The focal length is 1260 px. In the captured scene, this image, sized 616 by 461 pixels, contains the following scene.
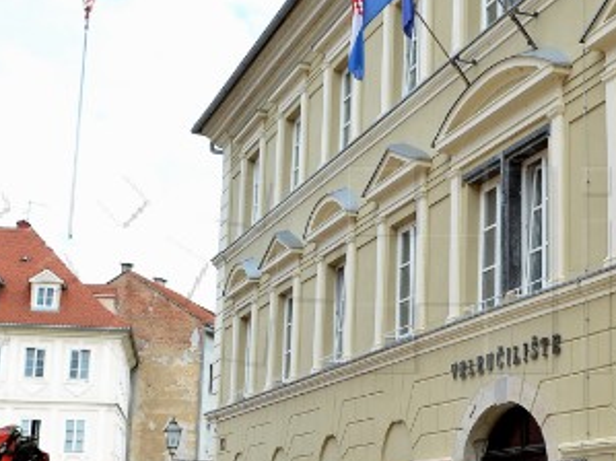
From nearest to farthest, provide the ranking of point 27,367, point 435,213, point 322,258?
point 435,213
point 322,258
point 27,367

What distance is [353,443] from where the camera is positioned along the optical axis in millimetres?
19734

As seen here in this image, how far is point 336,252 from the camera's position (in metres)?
21.5

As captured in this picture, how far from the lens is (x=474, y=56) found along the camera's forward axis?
16421mm

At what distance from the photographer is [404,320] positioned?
18.5 meters

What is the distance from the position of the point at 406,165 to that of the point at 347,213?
2.70 metres

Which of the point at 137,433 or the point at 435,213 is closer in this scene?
the point at 435,213

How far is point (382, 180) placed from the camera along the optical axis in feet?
62.1

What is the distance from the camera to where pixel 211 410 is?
95.8 ft

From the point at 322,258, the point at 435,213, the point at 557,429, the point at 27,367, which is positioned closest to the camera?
the point at 557,429

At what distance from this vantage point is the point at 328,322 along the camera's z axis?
21902mm

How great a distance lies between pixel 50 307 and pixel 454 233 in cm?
4310

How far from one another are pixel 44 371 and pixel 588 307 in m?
45.8

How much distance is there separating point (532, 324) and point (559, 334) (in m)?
0.66

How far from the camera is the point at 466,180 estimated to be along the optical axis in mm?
16337

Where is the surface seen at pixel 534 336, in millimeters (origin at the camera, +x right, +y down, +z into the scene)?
(2570, 1205, 14144)

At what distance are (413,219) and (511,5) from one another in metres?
3.88

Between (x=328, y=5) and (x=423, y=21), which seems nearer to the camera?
(x=423, y=21)

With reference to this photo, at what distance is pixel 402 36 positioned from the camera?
19.8 meters

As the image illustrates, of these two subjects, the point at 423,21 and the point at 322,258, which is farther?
the point at 322,258

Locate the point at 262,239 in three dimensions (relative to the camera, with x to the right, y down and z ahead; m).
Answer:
(-0.91, 0.20, 26.63)

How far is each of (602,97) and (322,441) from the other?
32.7ft

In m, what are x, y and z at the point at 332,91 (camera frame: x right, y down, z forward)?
(0.47, -2.50, 22.95)
